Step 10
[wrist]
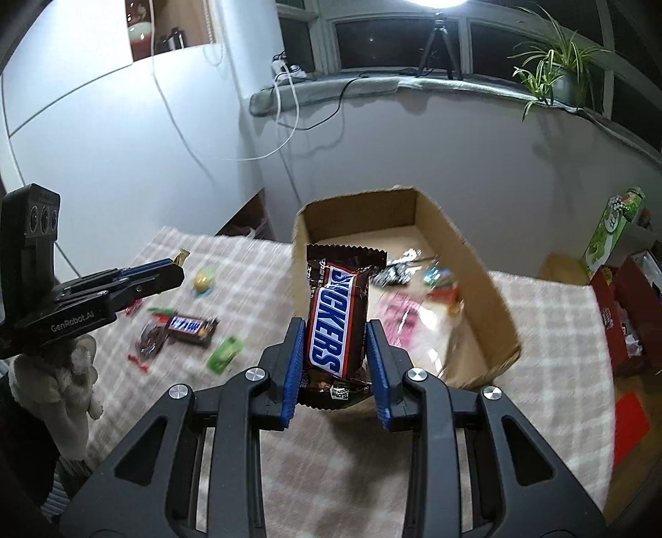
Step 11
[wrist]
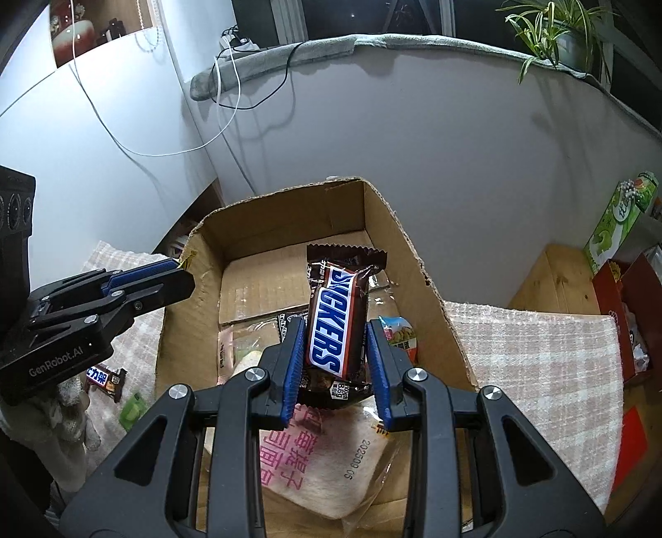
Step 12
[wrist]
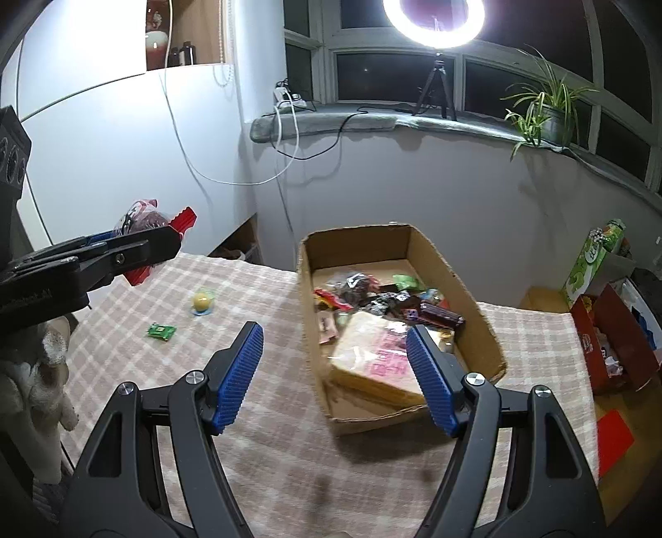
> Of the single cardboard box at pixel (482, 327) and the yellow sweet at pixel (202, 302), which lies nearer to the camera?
single cardboard box
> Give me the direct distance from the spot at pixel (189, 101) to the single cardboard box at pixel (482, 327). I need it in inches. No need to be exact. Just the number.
28
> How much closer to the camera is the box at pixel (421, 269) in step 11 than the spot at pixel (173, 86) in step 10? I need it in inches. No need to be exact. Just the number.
10
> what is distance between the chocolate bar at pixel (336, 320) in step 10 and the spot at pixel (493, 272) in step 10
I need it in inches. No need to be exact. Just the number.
10
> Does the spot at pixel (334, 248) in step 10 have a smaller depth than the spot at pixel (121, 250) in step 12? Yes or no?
no
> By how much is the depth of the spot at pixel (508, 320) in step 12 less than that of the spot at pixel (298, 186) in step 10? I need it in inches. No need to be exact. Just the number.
19
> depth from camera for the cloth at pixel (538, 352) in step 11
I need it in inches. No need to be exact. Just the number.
6
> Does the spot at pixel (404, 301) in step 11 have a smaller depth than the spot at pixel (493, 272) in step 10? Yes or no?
yes
